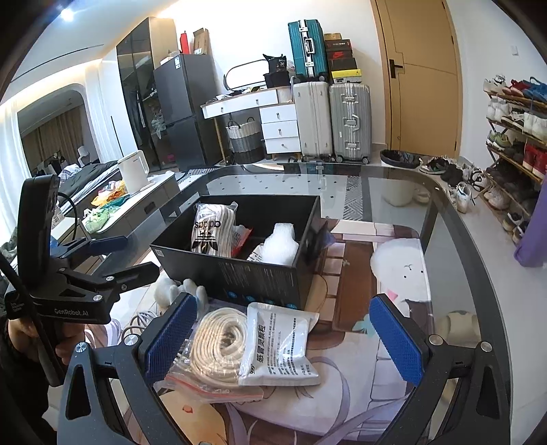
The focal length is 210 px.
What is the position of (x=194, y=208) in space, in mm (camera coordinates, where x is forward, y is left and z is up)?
(282, 129, 40)

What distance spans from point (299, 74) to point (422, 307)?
194.3 centimetres

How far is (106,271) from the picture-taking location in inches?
11.99

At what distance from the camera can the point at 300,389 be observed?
0.471 ft

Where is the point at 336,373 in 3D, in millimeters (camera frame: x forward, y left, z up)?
(150, -46, -119)

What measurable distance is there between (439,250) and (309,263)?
20.8 centimetres

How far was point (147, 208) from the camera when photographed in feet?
2.999

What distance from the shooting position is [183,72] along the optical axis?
1.499 meters

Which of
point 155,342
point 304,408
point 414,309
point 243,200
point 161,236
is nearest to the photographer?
point 155,342

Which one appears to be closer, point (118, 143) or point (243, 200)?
point (243, 200)

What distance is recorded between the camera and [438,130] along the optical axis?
1610 millimetres

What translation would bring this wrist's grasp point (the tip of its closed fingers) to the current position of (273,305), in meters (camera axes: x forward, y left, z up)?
(0.072, 0.011, -0.031)

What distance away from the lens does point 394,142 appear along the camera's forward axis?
1.918 meters

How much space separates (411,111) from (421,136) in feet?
0.997

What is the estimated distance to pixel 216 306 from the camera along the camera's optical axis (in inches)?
8.89

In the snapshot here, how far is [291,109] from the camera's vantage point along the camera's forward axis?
5.379 ft

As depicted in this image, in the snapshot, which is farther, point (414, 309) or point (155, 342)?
point (414, 309)

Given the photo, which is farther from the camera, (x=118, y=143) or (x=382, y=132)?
(x=118, y=143)

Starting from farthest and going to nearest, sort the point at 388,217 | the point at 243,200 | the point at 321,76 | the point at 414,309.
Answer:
the point at 321,76, the point at 388,217, the point at 243,200, the point at 414,309

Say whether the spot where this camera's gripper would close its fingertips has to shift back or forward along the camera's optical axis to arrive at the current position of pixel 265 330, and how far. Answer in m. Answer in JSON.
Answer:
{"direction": "forward", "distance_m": 0.043}

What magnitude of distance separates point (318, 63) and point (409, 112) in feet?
3.605

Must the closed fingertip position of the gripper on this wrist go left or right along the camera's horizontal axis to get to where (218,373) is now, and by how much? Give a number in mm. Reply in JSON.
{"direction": "left", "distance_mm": 51}

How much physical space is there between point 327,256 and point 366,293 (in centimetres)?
7.5

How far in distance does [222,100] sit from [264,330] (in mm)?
2187

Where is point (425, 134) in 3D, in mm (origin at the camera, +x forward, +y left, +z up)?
(1712, -1559, 1127)

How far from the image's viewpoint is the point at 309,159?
189.2 cm

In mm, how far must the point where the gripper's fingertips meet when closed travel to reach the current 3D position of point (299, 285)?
47
